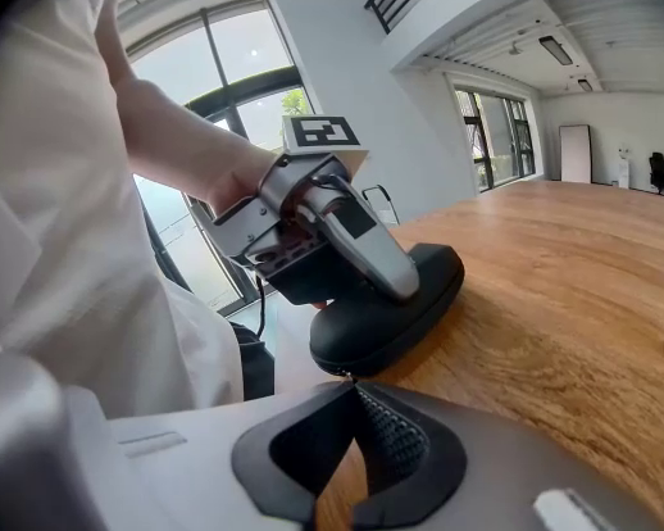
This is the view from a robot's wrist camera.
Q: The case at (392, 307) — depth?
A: roughly 4.7 inches
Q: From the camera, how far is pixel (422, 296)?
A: roughly 4.8 inches
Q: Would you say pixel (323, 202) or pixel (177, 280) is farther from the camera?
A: pixel (177, 280)
